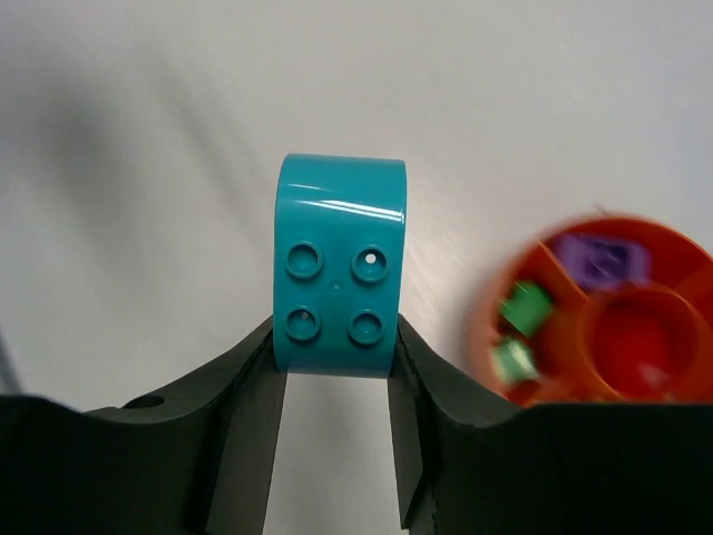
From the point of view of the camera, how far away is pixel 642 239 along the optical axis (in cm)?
27.1

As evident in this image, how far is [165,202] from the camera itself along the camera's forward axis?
1.212 ft

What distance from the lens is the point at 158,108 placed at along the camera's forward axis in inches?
15.03

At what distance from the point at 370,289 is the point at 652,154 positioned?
35.9cm

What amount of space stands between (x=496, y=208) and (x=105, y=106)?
353mm

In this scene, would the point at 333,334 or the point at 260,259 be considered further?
the point at 260,259

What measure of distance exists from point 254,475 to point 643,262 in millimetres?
277

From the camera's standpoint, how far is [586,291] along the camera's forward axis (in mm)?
273

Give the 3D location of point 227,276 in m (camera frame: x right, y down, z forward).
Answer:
(-0.106, 0.002, 0.358)

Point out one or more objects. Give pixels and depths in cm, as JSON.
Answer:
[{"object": "teal lego", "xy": [340, 265], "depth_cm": 11.2}, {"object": "orange bowl", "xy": [657, 385], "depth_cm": 23.3}]

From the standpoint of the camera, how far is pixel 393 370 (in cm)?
11.6

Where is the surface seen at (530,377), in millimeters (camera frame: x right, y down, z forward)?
(107, 64, 268)

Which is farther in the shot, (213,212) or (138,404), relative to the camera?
(213,212)

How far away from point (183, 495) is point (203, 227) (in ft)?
1.076

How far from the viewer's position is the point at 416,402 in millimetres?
78

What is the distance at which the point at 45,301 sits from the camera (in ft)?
1.188

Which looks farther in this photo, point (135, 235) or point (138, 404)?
point (135, 235)

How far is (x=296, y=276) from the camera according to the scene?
11.3 centimetres
